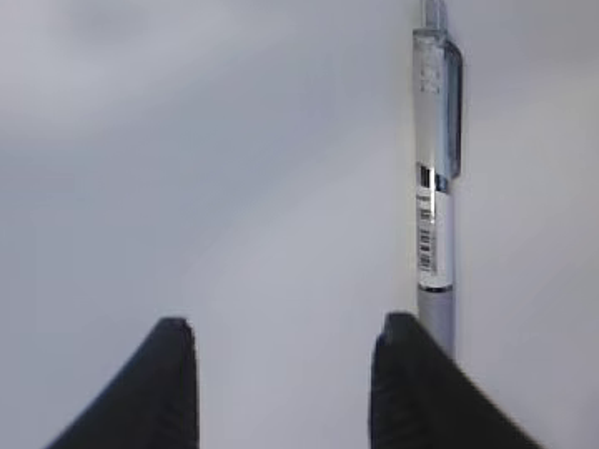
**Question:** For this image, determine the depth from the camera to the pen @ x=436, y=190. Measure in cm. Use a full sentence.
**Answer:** The pen @ x=436, y=190 lies at roughly 26.4 centimetres from the camera.

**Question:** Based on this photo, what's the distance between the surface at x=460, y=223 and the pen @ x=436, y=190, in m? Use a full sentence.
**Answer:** The pen @ x=436, y=190 lies at a distance from the surface at x=460, y=223 of about 0.020 metres.

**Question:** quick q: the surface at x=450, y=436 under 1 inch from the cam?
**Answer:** No

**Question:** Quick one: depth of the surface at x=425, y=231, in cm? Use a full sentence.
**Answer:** The surface at x=425, y=231 appears at a camera distance of 26.8 centimetres.

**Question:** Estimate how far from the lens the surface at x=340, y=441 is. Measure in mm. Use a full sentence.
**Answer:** The estimated depth of the surface at x=340, y=441 from the camera is 295 millimetres.

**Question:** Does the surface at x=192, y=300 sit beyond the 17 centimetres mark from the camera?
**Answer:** Yes

